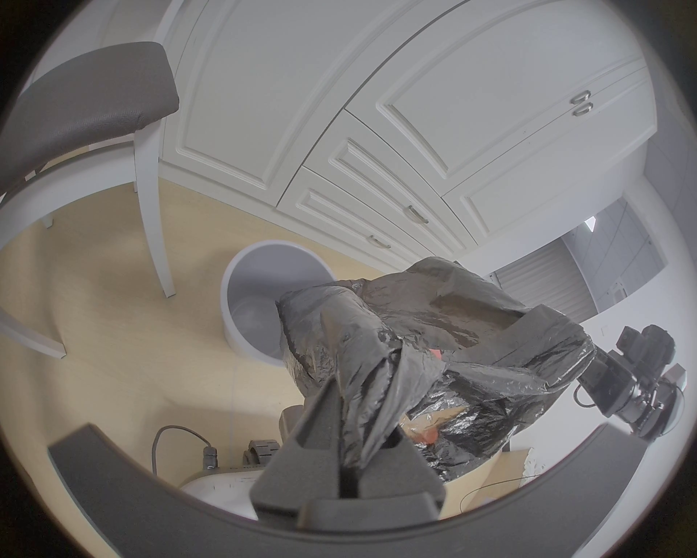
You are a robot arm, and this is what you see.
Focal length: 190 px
What's the camera depth reading for the spot at 250,190?
The camera is 501 mm from the spot at 250,190.
Between the spot at 237,120 and the spot at 193,184, which is at greater depth?
The spot at 193,184 is further away.
How far away from the viewer does the spot at 224,393 sit?
Around 344 mm.
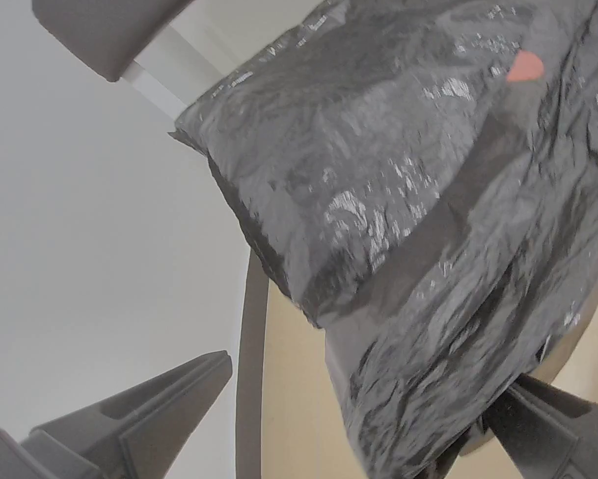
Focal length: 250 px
What's the camera depth reading for the spot at 318,452?
The camera is 520 mm from the spot at 318,452.
Between the spot at 419,140 and the spot at 357,32, which is at greater depth?
The spot at 357,32 is further away.
How far away from the viewer does the spot at 350,89 sit?
Around 151 mm.
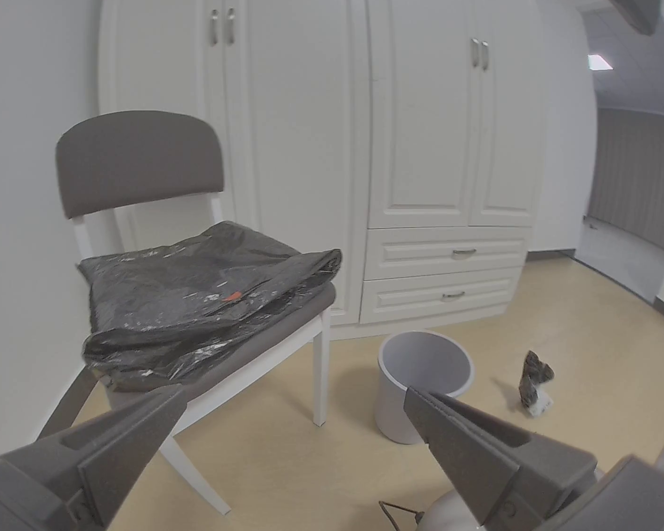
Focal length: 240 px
What's the camera depth reading for the spot at 151,169?
The camera is 412 mm from the spot at 151,169.
Between the spot at 249,278 and the spot at 347,381, which is at greater depth?
The spot at 347,381 is further away.
How far away from the viewer does the spot at 423,91 sit?
Around 629 mm.
